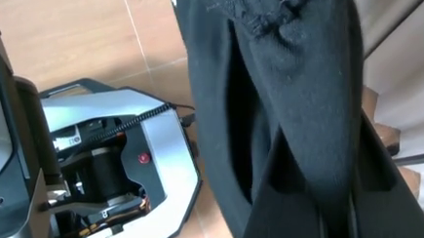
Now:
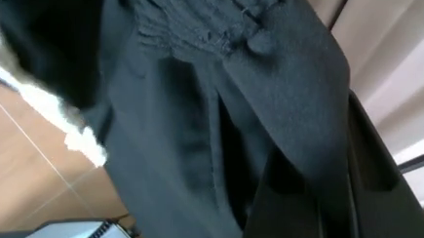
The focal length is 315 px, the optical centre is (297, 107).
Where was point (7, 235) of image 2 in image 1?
[99, 85]
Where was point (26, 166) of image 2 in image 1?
[124, 41]
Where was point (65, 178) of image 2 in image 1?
[148, 63]
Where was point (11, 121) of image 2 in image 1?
[124, 2]
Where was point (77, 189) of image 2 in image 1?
[153, 74]
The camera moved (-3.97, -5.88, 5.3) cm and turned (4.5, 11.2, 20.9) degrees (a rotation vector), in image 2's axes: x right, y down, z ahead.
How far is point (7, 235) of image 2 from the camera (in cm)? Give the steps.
In image 1: (99, 85)
Lens distortion: too large to triangulate
Depth by eye: about 74.4 cm
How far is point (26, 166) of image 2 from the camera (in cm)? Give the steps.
In image 1: (124, 41)
Lens distortion: too large to triangulate
Depth by eye: about 96.7 cm
